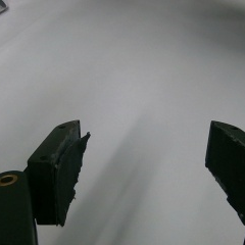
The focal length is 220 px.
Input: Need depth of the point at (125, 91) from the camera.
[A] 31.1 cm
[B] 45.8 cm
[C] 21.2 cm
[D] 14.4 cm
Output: C
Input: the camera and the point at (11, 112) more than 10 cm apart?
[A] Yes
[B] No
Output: A
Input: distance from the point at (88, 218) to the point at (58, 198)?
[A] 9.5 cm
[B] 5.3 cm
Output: A
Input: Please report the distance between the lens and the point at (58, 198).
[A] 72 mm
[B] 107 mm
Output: A
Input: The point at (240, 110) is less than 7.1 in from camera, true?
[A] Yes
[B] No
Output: B
